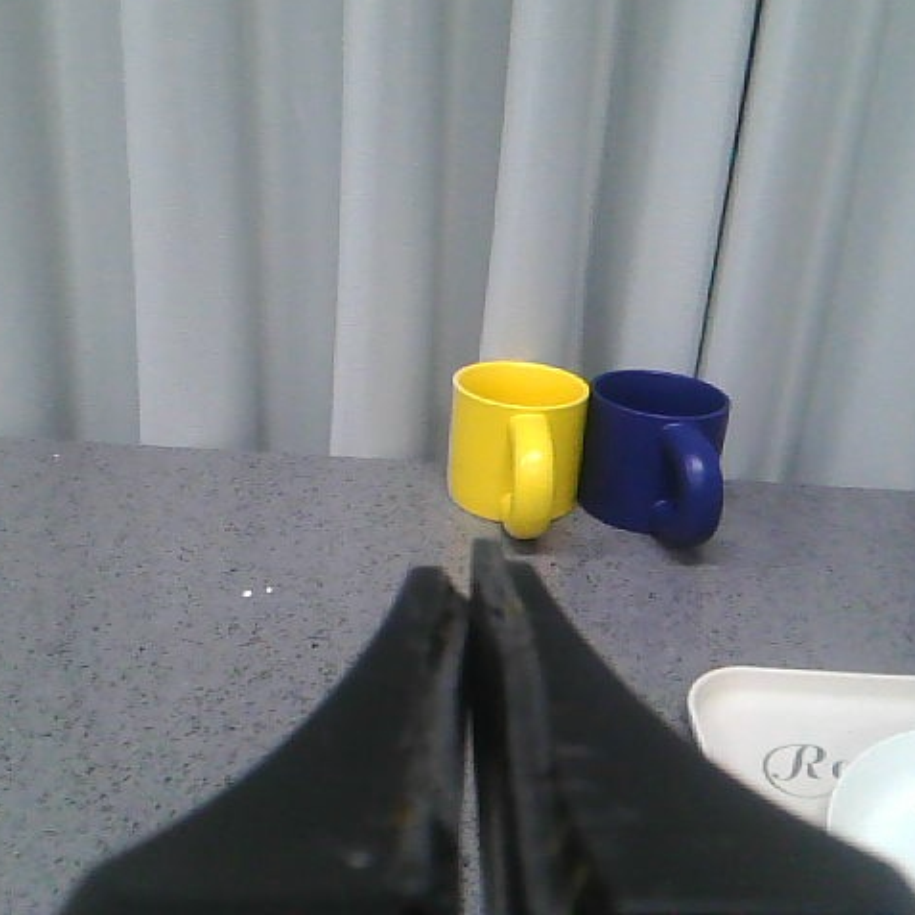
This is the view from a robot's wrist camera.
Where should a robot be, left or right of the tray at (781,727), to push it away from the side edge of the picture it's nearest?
right
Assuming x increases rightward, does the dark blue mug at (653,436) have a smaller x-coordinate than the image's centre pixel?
no
